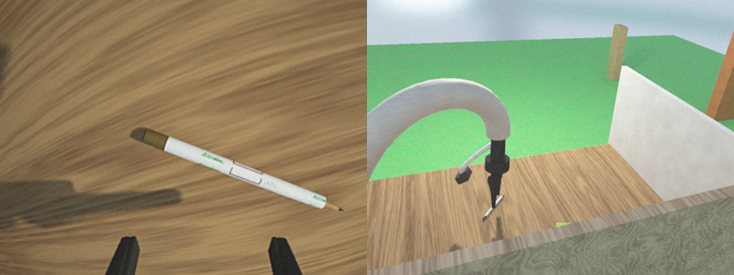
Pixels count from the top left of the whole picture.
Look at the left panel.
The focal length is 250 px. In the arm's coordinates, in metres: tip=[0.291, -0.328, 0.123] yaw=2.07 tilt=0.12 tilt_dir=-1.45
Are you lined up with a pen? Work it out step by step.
Pen: pixel (236, 169)
Spot straight below the gripper: (212, 185)
Offset right in the picture ≈ 0.013 m
Offset up in the picture ≈ 0.017 m
Picture right, in the arm's axes = (cos(yaw), sin(yaw)) = (cos(2.07), sin(2.07)) = (-0.479, 0.878)
Picture up, in the arm's axes = (-sin(yaw), cos(yaw)) = (-0.878, -0.479)
Move = offset right × picture right + offset up × picture up = 0.013 × (-0.479, 0.878) + 0.017 × (-0.878, -0.479) = (-0.021, 0.003) m
Goal = tip + move = (0.291, -0.328) + (-0.021, 0.003) = (0.270, -0.325) m
Distance to move = √((-0.021)² + 0.003²) = 0.021 m
Lined up (within 0.02 m)? 0.021 ≥ 0.02, so no
